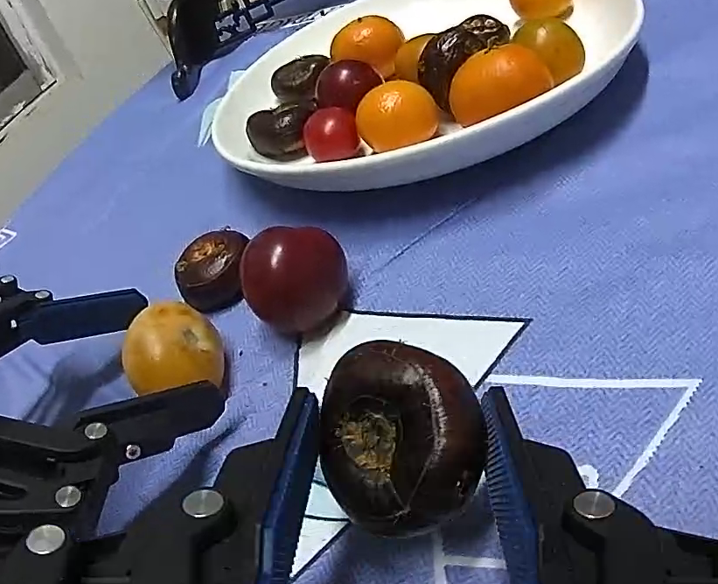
**Question:** the camera and the spot at 238,420 less than 0.1 m apart?
**Answer:** nope

**Question:** The spot at 154,24 and the spot at 589,6: distance? No need to be exact.
**Answer:** roughly 1.45 m

**Question:** farther from camera: the spot at 314,544 or the spot at 603,496?
**Answer:** the spot at 314,544

**Question:** What's the range from the camera to the spot at 116,545? No need to be exact.
**Answer:** roughly 0.07 m

**Question:** Find the distance between the spot at 314,544 and the spot at 254,207. No need to be exact.
**Answer:** roughly 0.19 m

